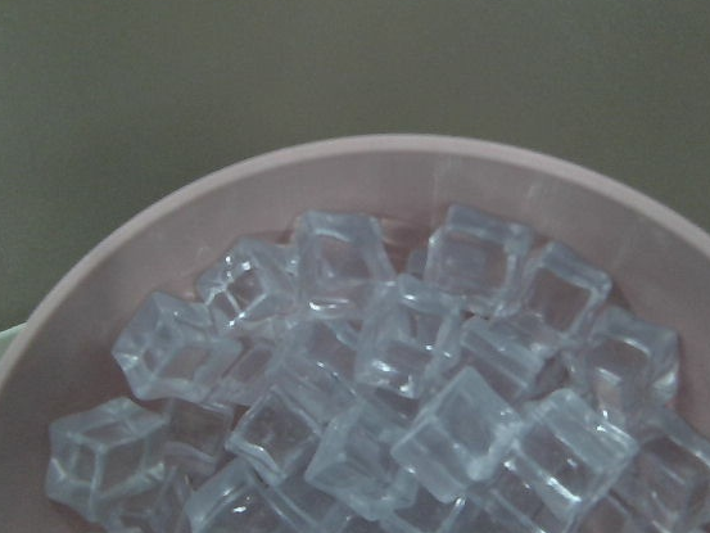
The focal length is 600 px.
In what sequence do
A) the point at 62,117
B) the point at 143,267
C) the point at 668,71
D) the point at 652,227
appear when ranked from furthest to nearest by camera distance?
the point at 62,117, the point at 668,71, the point at 143,267, the point at 652,227

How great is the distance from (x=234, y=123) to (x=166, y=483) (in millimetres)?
137

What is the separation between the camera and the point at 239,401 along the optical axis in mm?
169

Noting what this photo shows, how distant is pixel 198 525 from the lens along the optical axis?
0.554 ft

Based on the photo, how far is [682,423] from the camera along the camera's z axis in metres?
0.160

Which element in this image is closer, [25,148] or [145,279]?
[145,279]

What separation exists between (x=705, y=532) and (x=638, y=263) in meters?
0.077

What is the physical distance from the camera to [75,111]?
0.246m

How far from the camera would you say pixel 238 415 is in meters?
0.171

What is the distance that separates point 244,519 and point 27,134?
18.1 centimetres

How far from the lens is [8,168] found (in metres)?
0.247

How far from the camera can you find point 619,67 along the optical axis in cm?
22.3

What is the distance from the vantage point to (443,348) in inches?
6.25

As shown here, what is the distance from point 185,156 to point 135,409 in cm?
11.2

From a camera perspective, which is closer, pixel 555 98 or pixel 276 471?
pixel 276 471

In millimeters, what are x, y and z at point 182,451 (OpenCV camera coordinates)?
(-49, 53, 170)

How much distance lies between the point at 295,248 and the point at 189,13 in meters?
0.139

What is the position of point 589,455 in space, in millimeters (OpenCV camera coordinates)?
(60, 48, 152)

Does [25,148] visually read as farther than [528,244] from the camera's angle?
Yes

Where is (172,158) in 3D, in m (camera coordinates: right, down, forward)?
(-0.073, -0.043, 0.240)

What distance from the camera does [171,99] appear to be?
242 mm

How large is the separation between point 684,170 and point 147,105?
0.208 metres

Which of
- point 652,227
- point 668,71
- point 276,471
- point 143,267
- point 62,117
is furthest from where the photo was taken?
point 62,117
